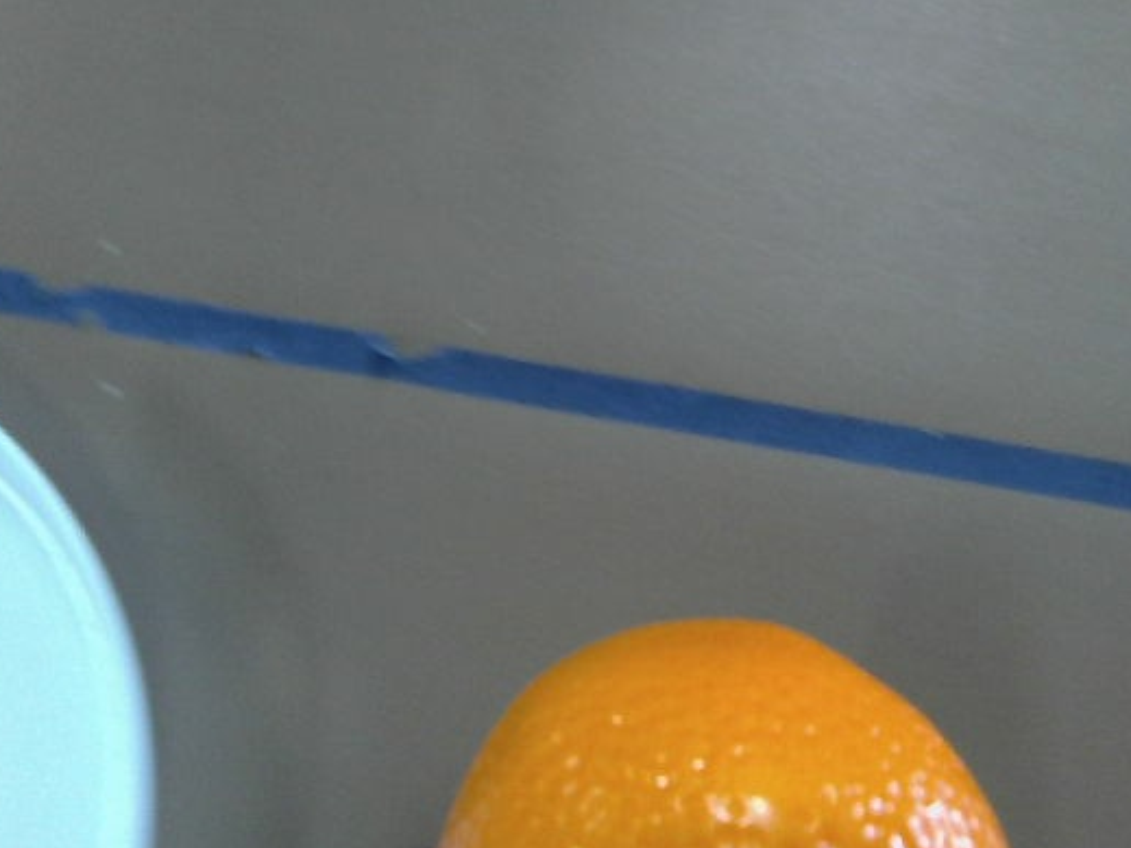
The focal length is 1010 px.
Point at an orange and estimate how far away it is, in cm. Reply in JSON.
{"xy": [685, 742], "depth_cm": 14.1}
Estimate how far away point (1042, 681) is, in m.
0.214
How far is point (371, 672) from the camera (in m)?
0.211
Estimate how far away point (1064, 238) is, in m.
0.232
